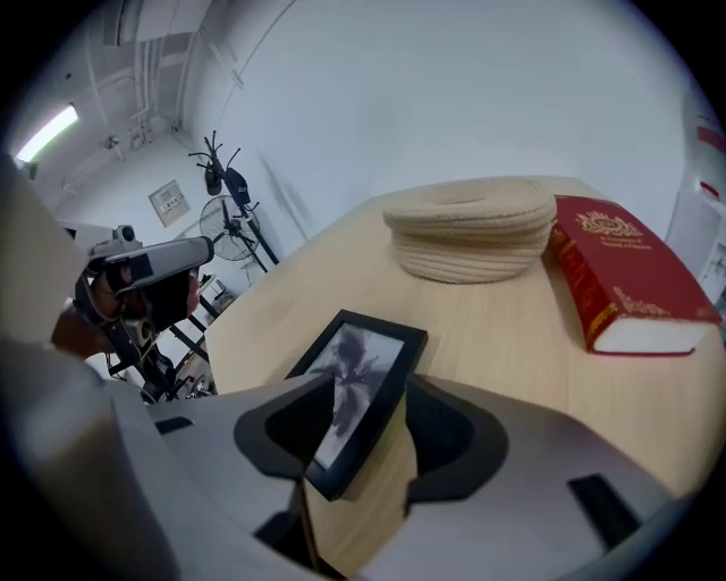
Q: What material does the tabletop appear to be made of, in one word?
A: Wood
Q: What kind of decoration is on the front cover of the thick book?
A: It has an ornate gold emblem with gold lettering.
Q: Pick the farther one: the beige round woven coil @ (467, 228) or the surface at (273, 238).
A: The surface at (273, 238).
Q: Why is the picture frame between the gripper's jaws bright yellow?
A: It isn't yellow; the frame is black.
